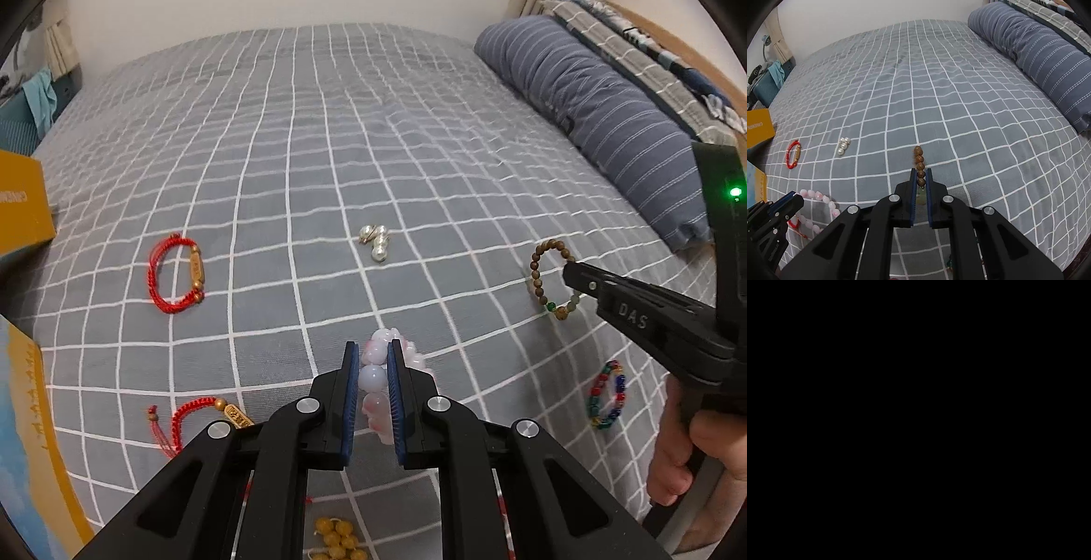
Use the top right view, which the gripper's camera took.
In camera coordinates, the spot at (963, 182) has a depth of 162 mm.
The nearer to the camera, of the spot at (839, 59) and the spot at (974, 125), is the spot at (974, 125).
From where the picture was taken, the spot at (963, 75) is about 317 mm away.
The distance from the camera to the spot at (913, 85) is 295 mm.
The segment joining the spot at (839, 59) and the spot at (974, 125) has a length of 730 mm.
